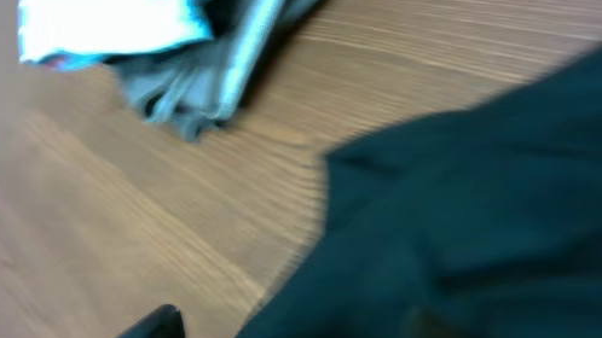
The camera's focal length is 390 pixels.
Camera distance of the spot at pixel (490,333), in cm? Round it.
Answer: 22
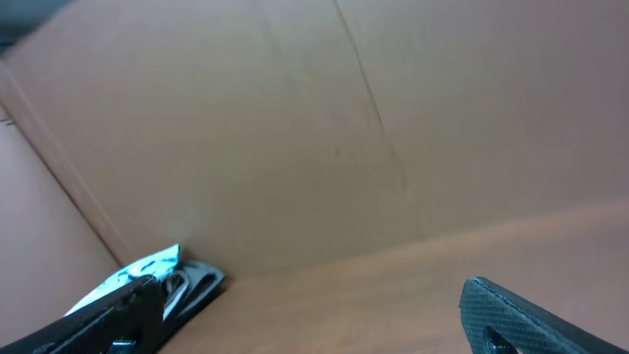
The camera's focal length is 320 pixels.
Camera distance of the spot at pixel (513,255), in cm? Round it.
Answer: 47
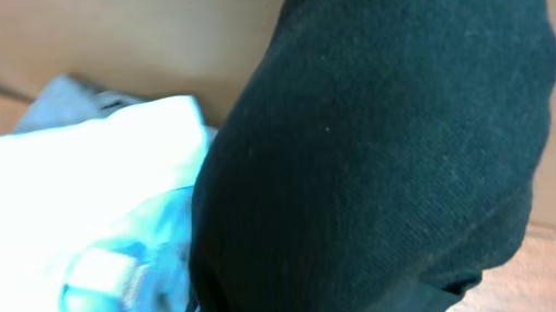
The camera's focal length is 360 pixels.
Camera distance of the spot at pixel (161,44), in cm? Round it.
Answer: 25
